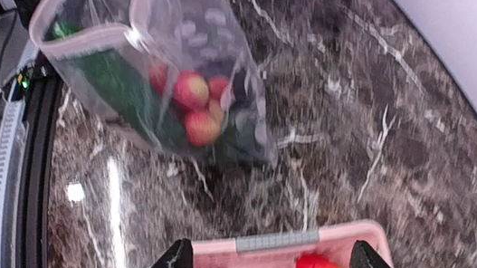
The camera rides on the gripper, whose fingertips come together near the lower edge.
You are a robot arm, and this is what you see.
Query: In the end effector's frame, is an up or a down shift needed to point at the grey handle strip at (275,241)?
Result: down
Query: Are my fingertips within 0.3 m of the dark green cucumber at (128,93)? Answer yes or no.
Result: yes
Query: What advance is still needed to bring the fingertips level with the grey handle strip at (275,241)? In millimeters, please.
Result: 125 mm
